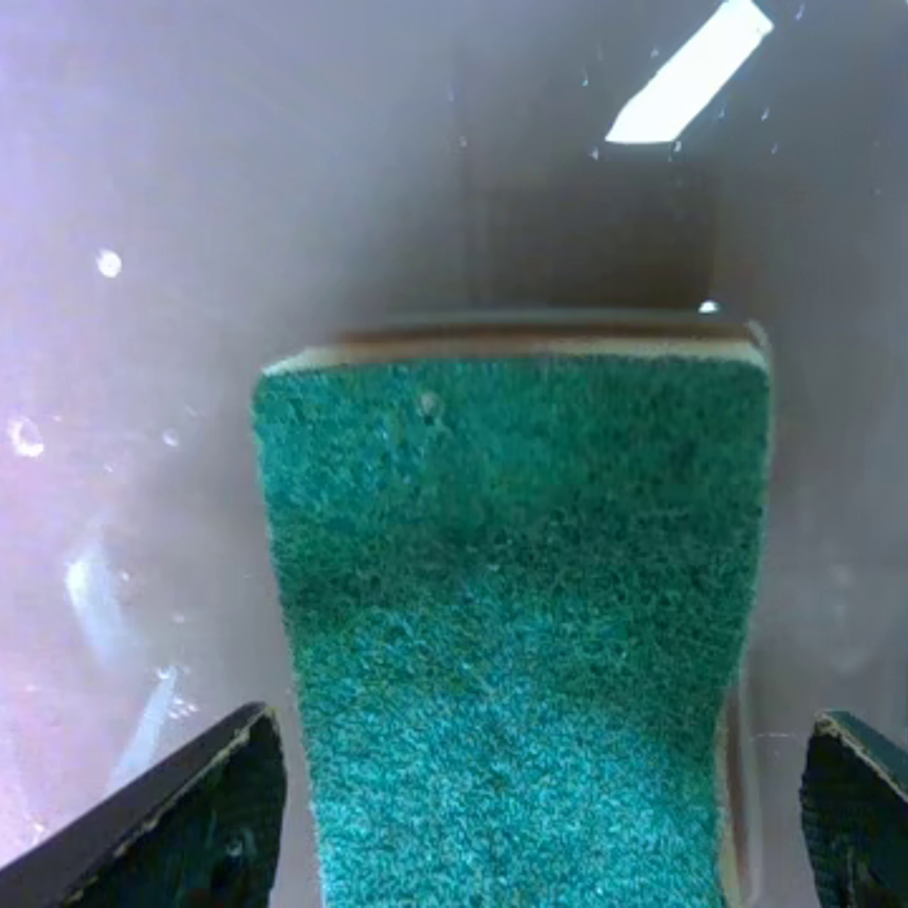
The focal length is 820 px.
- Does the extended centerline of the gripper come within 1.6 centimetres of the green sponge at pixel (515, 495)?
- no
